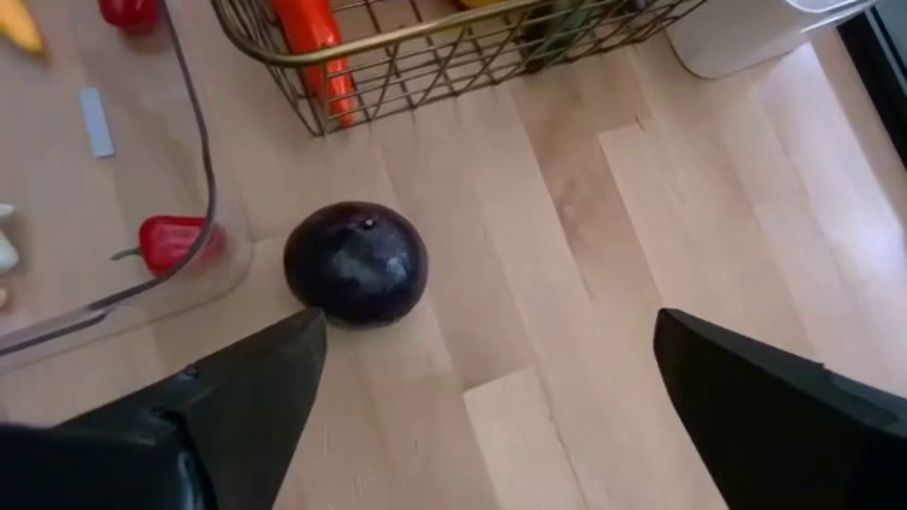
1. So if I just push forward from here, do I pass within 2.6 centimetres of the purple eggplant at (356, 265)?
No.
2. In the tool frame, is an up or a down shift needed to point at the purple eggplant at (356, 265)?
Down.
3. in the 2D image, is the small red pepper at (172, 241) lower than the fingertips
No.
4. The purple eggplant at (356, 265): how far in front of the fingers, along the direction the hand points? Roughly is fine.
Approximately 10 centimetres.
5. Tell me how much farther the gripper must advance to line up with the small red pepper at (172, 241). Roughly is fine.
Approximately 11 centimetres.
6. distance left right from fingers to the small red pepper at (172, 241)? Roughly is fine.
Left: 14 centimetres.
